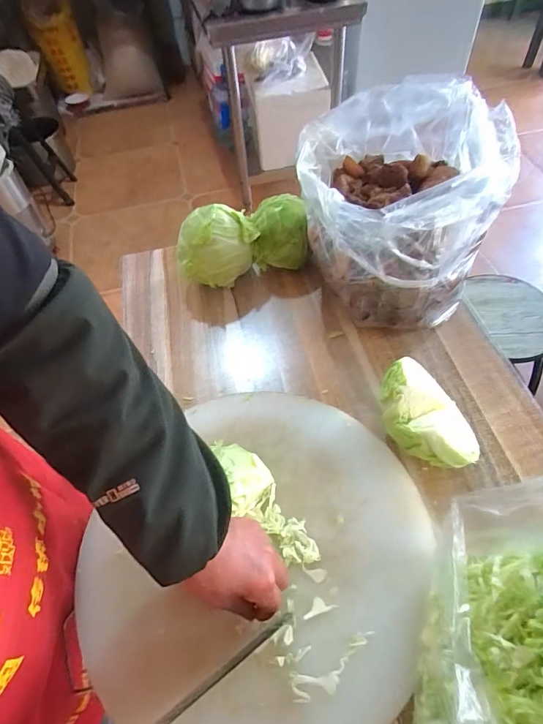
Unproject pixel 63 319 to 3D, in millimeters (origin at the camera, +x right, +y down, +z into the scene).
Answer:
(-139, -29, 281)

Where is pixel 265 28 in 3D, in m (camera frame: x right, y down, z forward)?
(-0.025, -1.326, 1.680)

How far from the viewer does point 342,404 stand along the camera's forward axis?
0.642m

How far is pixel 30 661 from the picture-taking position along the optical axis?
36.8 cm

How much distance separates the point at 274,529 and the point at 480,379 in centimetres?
39.1

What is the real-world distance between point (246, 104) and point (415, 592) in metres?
2.482

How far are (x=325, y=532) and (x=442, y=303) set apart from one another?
1.261ft

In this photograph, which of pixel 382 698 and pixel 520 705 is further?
pixel 382 698

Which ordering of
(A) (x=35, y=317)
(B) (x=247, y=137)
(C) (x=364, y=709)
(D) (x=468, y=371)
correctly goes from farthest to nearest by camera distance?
(B) (x=247, y=137) > (D) (x=468, y=371) > (C) (x=364, y=709) > (A) (x=35, y=317)

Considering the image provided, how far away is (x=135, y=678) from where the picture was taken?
0.438 m

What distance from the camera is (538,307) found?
1094mm

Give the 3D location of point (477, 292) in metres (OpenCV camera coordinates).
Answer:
(0.562, -0.189, 1.151)

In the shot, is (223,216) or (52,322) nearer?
(52,322)

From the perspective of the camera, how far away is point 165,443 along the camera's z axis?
13.82 inches

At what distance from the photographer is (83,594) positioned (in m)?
0.484

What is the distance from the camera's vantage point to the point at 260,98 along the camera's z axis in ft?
7.184

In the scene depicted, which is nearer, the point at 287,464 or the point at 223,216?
the point at 287,464

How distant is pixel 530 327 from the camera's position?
3.520 feet

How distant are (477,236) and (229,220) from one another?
392mm

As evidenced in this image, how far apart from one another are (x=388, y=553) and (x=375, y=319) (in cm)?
34.9

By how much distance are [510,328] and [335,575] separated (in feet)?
2.872

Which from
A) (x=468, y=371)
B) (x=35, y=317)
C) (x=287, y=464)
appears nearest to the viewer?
(x=35, y=317)

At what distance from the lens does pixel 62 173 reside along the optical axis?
7.954ft
